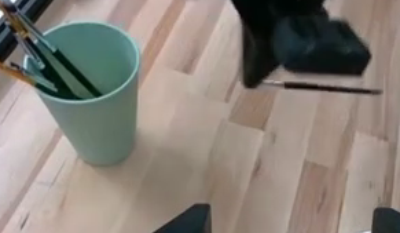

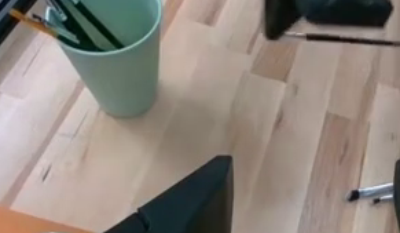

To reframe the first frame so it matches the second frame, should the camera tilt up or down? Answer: Down.
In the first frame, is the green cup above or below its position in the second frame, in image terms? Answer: Below.
